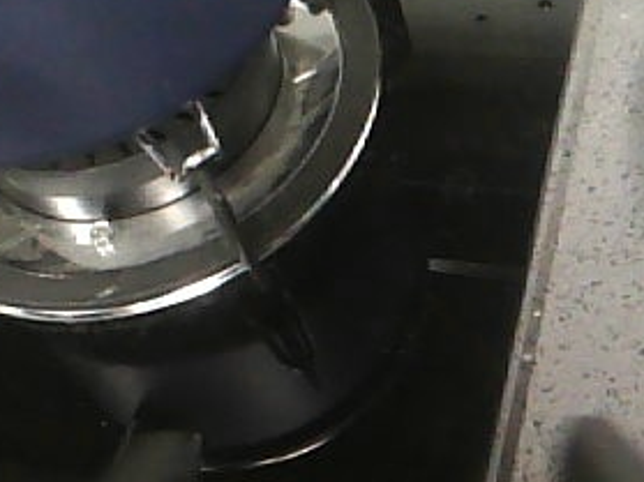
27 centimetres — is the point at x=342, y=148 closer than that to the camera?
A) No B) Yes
A
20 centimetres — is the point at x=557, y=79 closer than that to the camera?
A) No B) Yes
A
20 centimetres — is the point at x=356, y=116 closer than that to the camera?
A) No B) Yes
A
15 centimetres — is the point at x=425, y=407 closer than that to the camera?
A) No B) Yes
A
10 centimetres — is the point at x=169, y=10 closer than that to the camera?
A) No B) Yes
A
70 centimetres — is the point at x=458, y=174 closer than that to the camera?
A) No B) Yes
B
